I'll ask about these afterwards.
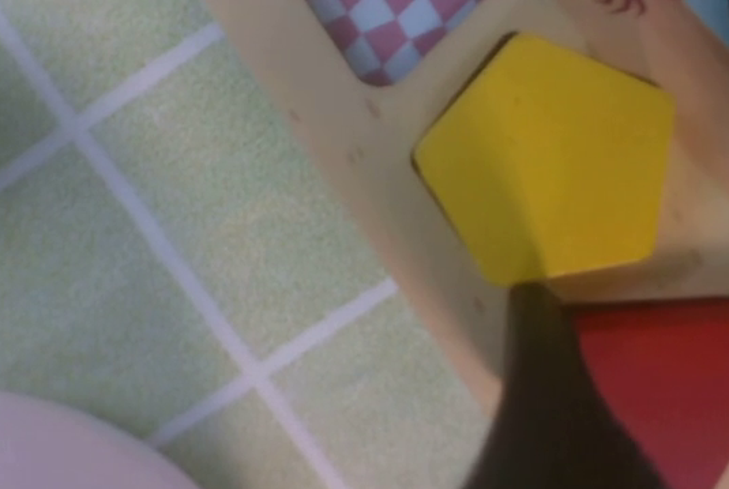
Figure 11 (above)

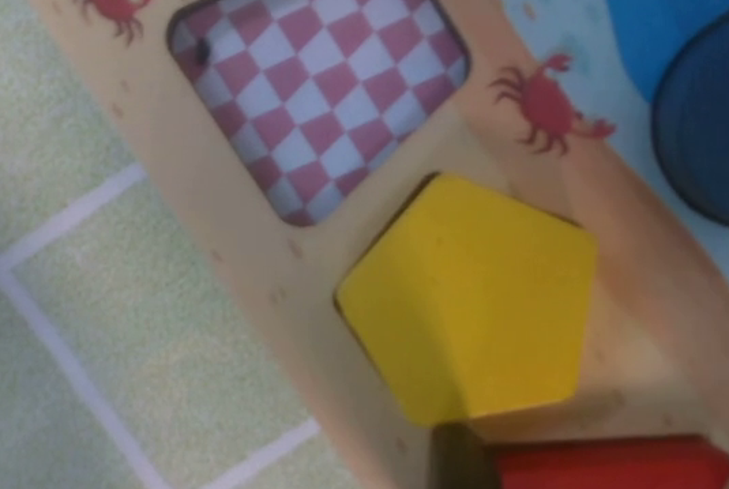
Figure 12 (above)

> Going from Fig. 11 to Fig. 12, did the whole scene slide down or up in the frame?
down
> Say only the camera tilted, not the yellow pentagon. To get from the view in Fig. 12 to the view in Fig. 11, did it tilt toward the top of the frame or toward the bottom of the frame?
toward the bottom of the frame
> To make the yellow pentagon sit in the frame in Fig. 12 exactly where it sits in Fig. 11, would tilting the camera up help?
no
